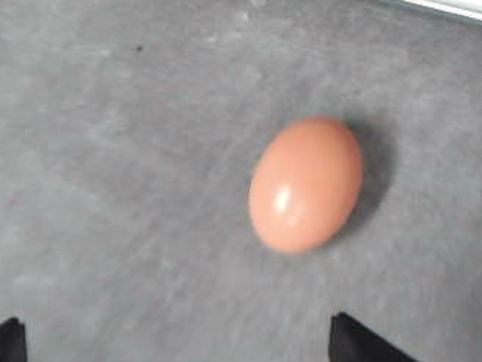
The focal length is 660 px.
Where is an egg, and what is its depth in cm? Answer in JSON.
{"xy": [308, 170], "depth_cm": 26.5}
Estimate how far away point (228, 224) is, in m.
0.311
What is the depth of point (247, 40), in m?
0.340
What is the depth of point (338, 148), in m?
0.268
